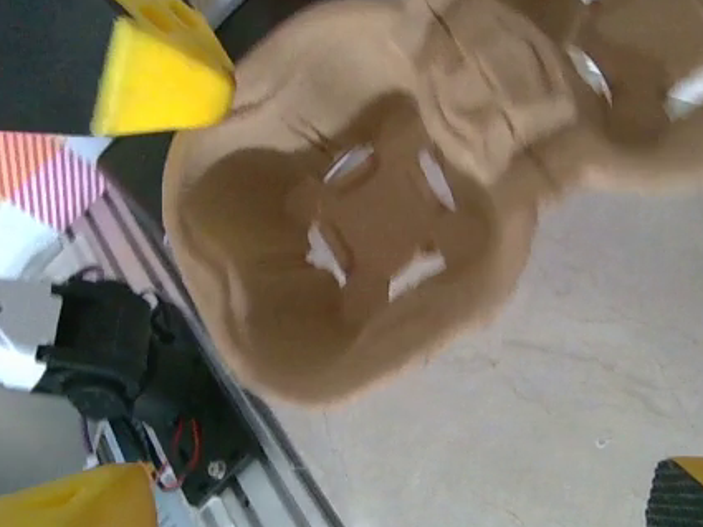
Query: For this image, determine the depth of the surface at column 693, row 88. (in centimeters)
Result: 17.0 centimeters
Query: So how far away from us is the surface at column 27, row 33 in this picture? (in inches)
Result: 6.9 inches
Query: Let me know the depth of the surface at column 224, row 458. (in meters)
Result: 0.510 meters
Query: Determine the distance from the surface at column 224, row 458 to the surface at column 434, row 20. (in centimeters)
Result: 41.5 centimeters
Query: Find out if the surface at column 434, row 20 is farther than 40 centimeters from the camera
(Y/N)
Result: N
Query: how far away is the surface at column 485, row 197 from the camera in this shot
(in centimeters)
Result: 17.3 centimeters
